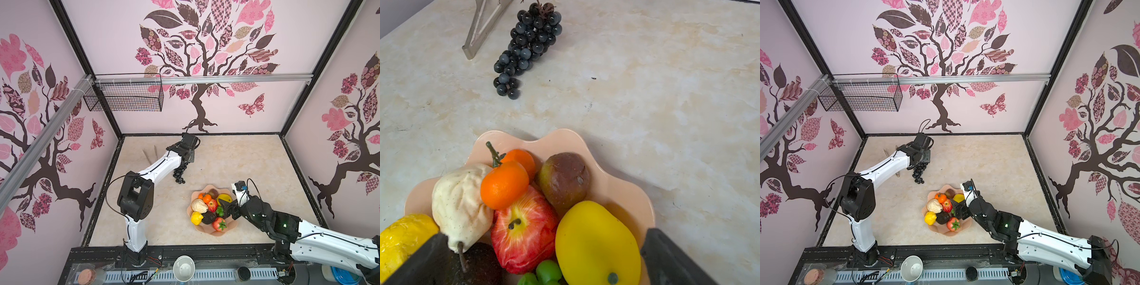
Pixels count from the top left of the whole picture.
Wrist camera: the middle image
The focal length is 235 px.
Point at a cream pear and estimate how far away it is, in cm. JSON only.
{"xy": [458, 203], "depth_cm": 20.0}
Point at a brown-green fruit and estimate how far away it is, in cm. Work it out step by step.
Position in the image: (565, 180)
Edges: (543, 194), (587, 167)
Size in the image = sqrt((587 - 543)^2 + (194 - 167)^2) = 52 px
Physical size ≈ 5.0 cm
Depth = focal length * physical size / size in the image = 235 * 5.0 / 52 = 22.6 cm
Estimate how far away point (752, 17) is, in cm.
42.6
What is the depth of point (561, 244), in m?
0.177
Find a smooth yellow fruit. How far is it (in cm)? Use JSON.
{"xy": [597, 255], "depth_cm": 16.1}
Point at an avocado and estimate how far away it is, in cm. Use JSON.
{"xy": [474, 284], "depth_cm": 17.9}
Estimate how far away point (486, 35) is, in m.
0.521
